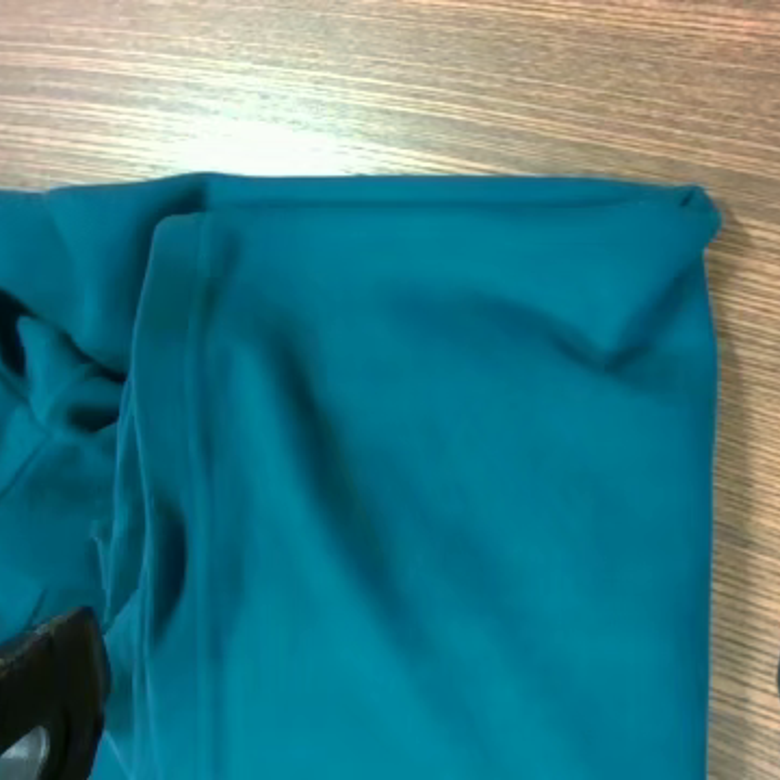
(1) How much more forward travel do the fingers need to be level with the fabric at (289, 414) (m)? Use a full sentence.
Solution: Moving straight along its axis, the tool tip reaches the level of the fabric at (289, 414) after 0.143 m.
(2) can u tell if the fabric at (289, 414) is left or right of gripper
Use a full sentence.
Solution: To grasp the fabric at (289, 414), the jaws have to slide left.
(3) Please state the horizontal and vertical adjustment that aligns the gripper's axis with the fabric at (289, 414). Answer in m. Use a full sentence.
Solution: The in-plane displacement from the gripper axis to the fabric at (289, 414) amounts to 0.059 m left and 0.037 m down.
